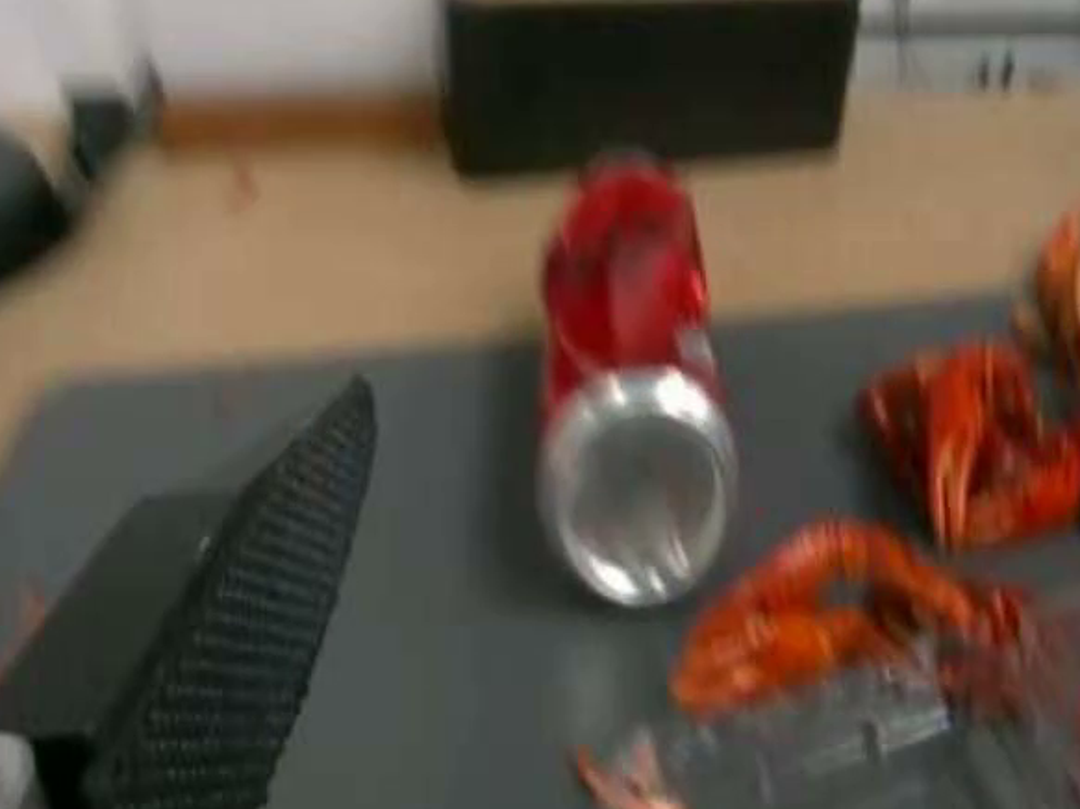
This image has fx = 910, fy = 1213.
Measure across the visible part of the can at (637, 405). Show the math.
Real span ≈ 14.5 cm
Edges: (637, 158), (637, 606)
Span in pixels = 606 - 158 = 448 px
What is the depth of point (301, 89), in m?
0.505
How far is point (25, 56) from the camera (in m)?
0.491
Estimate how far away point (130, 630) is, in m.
0.077
